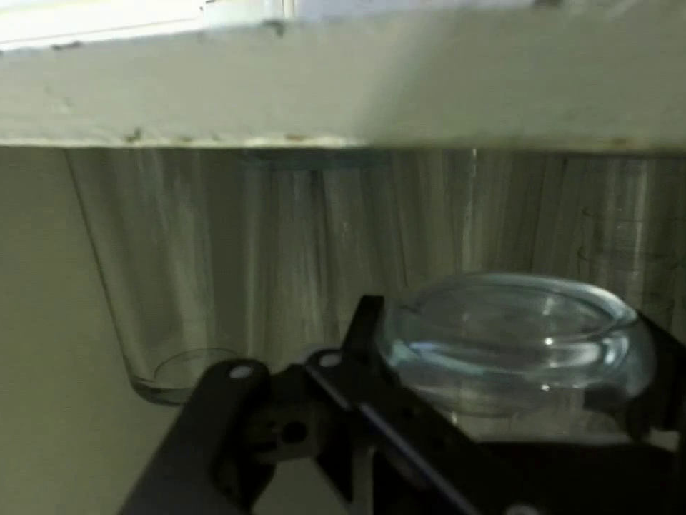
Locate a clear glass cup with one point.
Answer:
[514,386]

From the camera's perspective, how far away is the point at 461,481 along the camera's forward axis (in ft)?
0.242

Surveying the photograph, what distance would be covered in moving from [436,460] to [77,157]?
236 mm

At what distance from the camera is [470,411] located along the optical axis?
0.137m

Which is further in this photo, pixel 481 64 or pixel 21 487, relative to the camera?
pixel 21 487

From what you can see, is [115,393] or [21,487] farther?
[115,393]

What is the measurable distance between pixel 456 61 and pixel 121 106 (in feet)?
0.238

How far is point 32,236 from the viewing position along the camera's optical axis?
10.04 inches

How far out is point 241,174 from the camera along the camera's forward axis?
25.9cm

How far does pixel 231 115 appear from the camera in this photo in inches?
3.96

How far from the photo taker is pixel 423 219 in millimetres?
261

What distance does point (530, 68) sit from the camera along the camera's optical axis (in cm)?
7.3

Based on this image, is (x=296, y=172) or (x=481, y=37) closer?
(x=481, y=37)

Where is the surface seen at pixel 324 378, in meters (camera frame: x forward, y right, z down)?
(0.115, -0.004, 0.026)

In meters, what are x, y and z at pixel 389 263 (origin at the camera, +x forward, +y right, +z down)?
(0.261, 0.023, 0.003)

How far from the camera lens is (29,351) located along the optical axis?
25.6 cm

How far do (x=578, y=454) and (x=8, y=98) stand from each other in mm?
145

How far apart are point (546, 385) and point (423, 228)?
0.465ft
